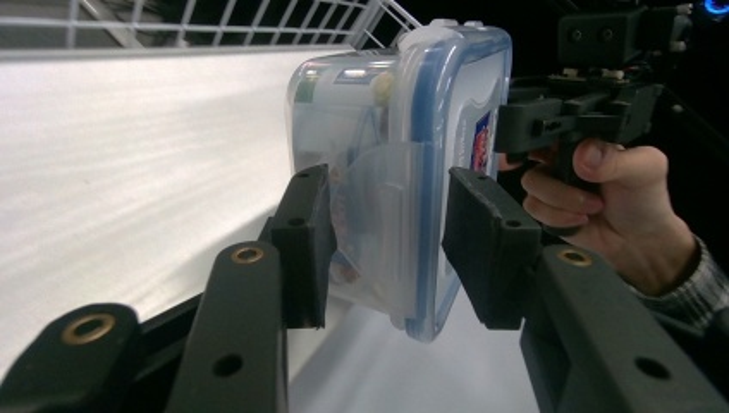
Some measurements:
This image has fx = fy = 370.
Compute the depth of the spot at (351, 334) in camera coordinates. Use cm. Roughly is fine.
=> 38 centimetres.
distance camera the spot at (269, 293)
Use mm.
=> 63 millimetres.
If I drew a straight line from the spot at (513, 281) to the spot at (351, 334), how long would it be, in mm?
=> 329 millimetres.
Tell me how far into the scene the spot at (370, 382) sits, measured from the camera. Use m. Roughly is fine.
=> 0.36 metres.
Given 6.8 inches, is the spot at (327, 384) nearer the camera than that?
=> No.
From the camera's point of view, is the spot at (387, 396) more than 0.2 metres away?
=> Yes.
